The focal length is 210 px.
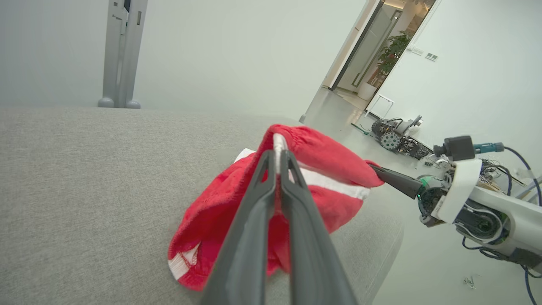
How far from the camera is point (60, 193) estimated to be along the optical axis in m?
0.202

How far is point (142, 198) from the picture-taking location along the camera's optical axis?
238 millimetres

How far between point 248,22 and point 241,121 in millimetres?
411

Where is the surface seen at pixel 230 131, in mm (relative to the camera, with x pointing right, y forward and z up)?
(-91, 462, 33)

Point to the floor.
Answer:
(423, 262)

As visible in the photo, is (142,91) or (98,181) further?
(142,91)

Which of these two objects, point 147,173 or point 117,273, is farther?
point 147,173

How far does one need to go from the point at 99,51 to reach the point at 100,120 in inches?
13.16

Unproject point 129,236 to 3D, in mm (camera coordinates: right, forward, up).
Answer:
(-141, 200, -90)

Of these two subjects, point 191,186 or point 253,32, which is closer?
point 191,186

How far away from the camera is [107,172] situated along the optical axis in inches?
9.65

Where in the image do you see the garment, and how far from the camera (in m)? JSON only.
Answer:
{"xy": [322, 161], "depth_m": 0.137}

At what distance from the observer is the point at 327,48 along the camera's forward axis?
106.7 cm

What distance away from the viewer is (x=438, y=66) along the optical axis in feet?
10.029

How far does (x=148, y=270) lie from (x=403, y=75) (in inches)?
163.03

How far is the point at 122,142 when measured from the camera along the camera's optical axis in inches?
11.73

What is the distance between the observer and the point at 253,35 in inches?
30.02

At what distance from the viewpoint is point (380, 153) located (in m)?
2.284

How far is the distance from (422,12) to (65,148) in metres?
5.303
